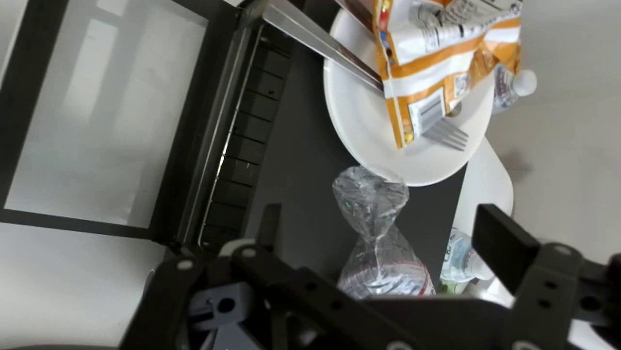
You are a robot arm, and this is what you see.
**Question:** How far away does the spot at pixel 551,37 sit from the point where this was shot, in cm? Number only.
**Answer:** 82.1

